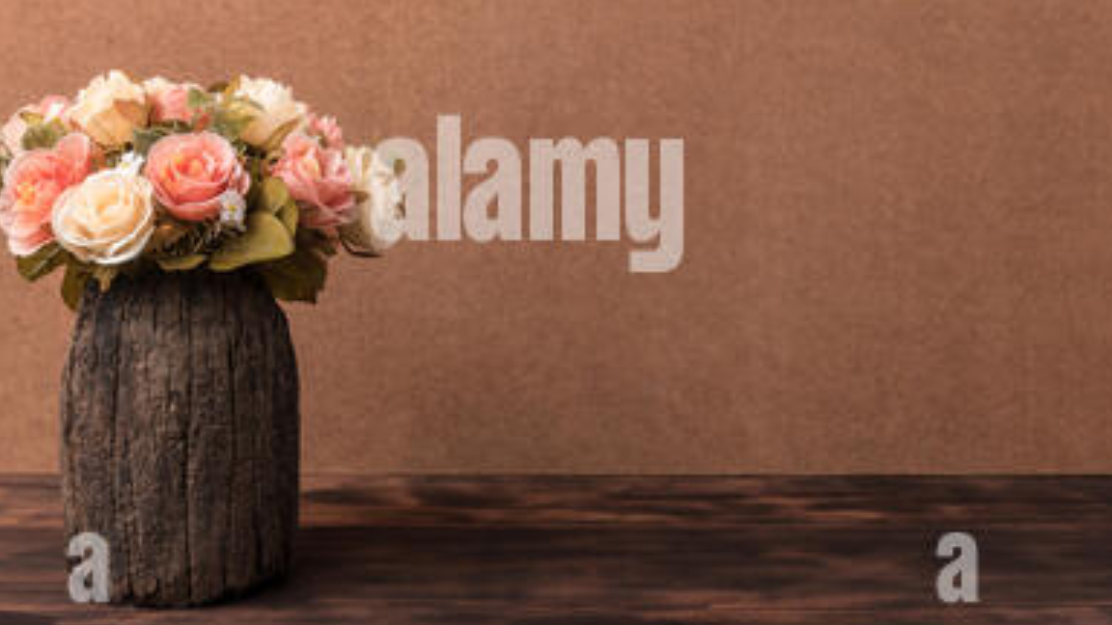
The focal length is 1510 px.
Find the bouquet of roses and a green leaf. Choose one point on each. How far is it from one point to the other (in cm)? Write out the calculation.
Bouquet of roses: pixel (178, 183), depth ≈ 75.6 cm
Green leaf: pixel (253, 244), depth ≈ 77.0 cm
Gap across the image ≈ 4.7 cm
Depth gap = 77.0 - 75.6 = 1.4 cm
Total distance = √(gap across the image² + depth gap²) = √(4.7² + 1.4²) = 4.9 cm
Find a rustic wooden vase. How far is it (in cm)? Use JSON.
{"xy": [183, 435], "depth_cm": 76.2}
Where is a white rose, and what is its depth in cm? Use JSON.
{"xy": [375, 201], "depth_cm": 81.4}
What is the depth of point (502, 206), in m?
1.02
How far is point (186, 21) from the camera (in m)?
1.03
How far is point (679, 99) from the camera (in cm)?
102.3
